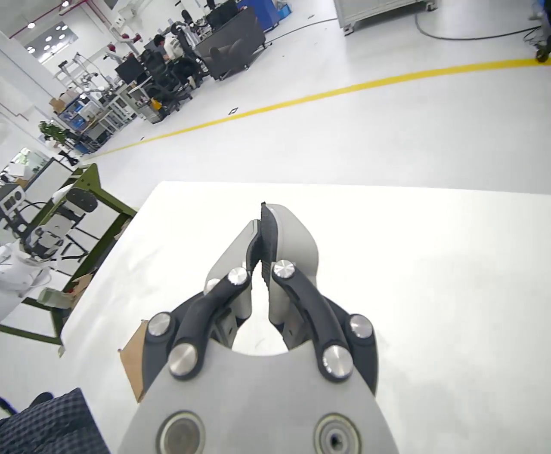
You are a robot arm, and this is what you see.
What depth would a depth sensor at the camera report for the point at <333, 196>?
Roughly 0.37 m from the viewpoint.
What depth would a depth sensor at the camera report for the point at <90, 105>?
Roughly 4.21 m from the viewpoint.
What depth would a depth sensor at the camera report for the point at <280, 120>?
Roughly 1.79 m from the viewpoint.
What depth would a depth sensor at the camera report for the point at <167, 14>?
Roughly 4.50 m from the viewpoint.
